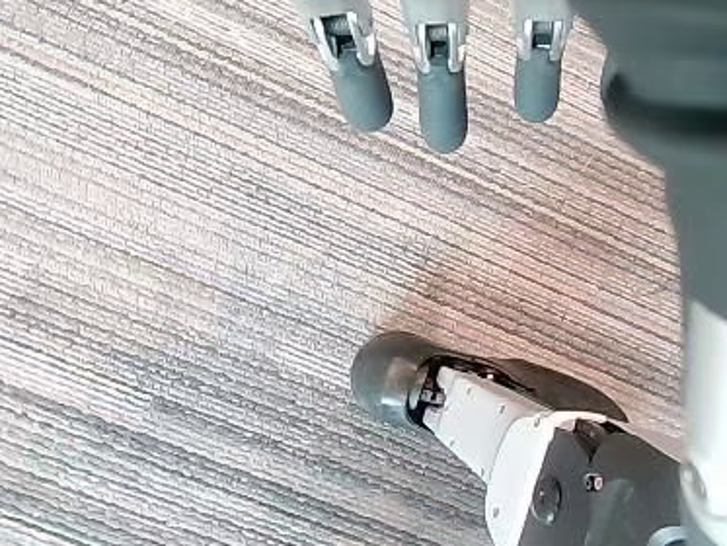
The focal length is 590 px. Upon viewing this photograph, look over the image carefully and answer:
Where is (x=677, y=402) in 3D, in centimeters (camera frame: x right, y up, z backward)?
(23.6, -9.9, -41.6)

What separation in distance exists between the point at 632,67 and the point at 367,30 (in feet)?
0.333

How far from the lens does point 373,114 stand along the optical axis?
0.167 metres

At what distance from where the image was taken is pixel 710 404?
0.059 metres

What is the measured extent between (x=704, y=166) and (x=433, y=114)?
123 millimetres

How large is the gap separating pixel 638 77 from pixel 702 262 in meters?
0.020

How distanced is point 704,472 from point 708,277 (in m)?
0.022

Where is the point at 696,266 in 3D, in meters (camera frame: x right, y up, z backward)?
(0.035, 0.001, -0.058)

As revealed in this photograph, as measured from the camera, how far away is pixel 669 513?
0.448ft

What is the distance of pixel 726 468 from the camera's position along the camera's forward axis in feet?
0.193

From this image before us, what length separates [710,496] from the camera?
6.1 cm

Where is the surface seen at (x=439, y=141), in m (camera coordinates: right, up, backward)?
(0.023, 0.040, -0.176)

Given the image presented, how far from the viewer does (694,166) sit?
0.169ft

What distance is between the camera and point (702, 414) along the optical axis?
60mm

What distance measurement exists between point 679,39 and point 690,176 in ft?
0.043

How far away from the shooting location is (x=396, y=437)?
0.423m

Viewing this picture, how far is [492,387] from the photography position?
1.141 ft
